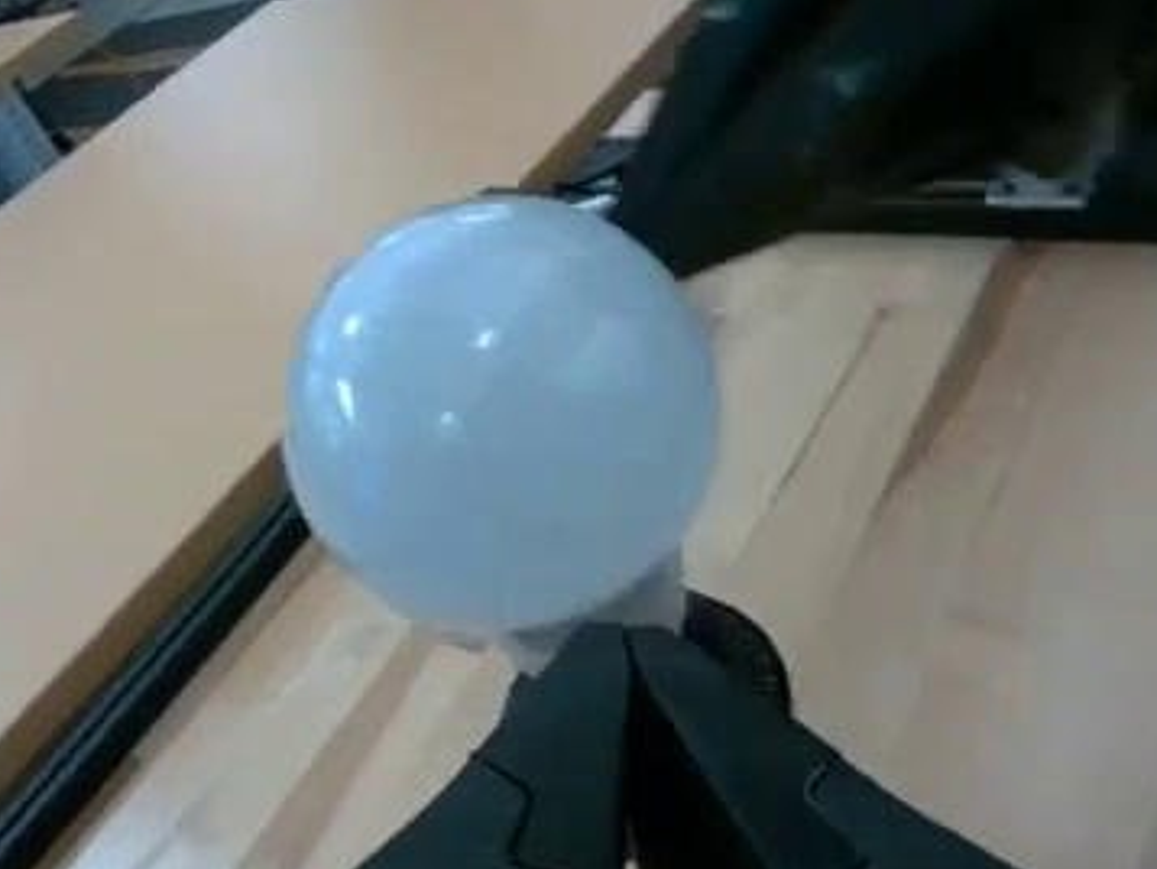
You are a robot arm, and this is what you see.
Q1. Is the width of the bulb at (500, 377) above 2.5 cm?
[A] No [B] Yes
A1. [B]

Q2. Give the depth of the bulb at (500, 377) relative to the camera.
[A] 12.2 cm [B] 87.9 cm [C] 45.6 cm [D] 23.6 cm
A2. [A]

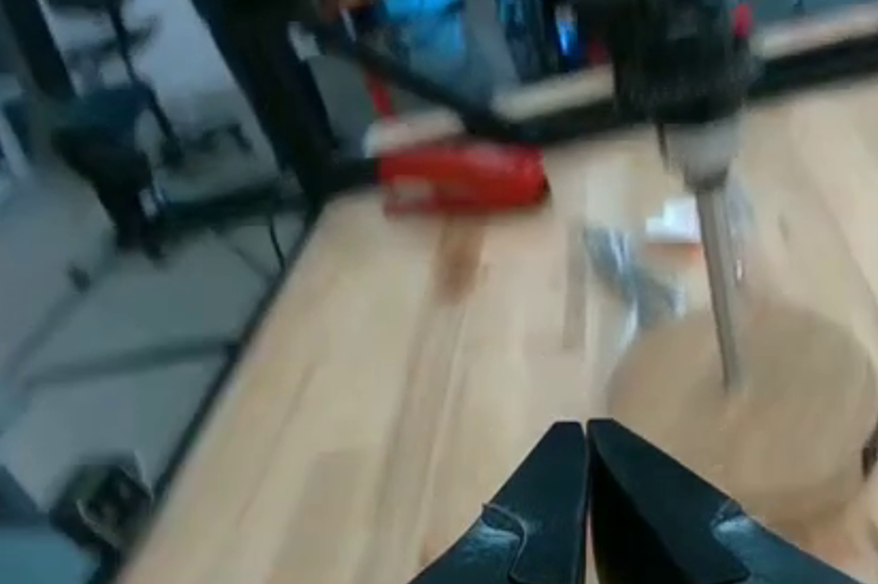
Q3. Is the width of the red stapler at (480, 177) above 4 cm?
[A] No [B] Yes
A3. [B]

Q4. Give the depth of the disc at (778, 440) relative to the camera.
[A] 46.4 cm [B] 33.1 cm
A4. [B]

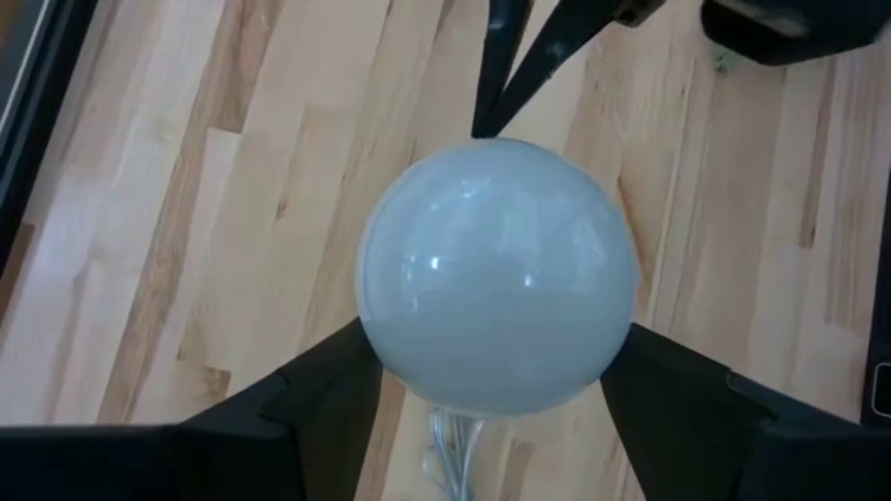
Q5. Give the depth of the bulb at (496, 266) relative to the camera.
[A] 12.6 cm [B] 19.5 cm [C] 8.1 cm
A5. [C]

